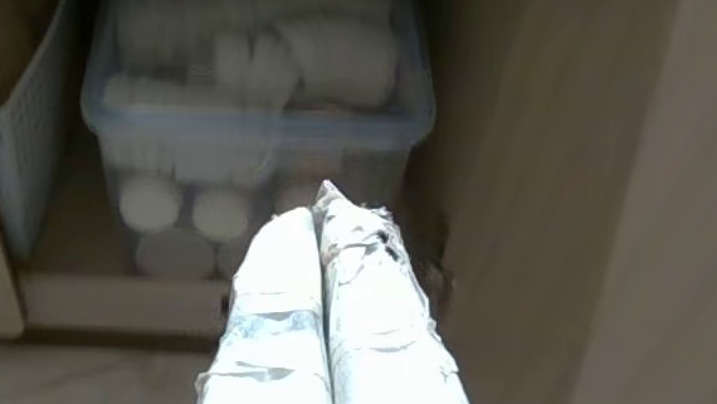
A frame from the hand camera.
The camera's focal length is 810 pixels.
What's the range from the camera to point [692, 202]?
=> 14.7 inches
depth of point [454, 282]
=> 27.0 inches
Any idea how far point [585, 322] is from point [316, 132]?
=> 10.3 inches
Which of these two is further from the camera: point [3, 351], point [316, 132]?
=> point [3, 351]
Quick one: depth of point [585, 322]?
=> 18.2 inches
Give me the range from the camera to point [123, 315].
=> 30.5 inches
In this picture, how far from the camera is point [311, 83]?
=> 29.3 inches
